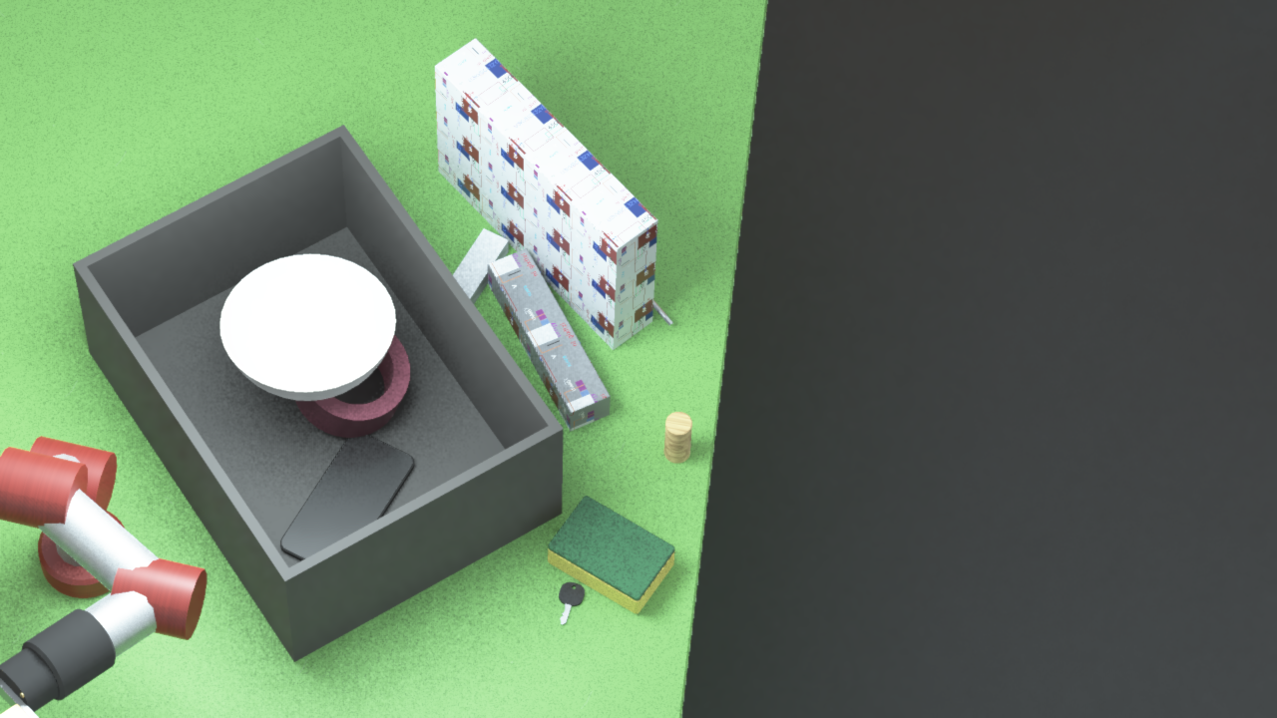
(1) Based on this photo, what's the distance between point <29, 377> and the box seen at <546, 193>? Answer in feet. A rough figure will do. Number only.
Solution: 2
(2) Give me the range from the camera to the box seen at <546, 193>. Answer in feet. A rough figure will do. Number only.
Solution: 13
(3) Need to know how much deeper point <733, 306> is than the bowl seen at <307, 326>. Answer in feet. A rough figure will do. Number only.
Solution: 3
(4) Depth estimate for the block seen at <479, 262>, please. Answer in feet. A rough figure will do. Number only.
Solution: 13
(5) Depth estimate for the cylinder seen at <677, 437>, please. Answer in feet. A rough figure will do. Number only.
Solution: 13
